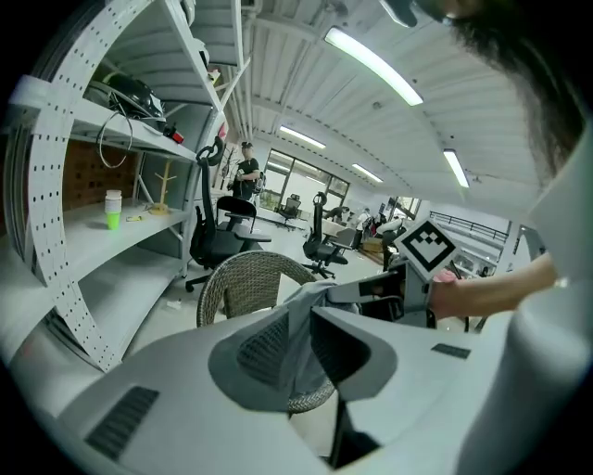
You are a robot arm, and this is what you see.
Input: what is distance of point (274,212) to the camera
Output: 488.8 cm
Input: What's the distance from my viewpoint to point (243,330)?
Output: 6.7 cm
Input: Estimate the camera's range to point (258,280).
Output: 54.0 cm
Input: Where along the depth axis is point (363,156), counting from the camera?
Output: 316.4 cm
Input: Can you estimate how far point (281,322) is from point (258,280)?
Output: 48.0 cm
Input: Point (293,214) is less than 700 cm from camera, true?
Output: yes
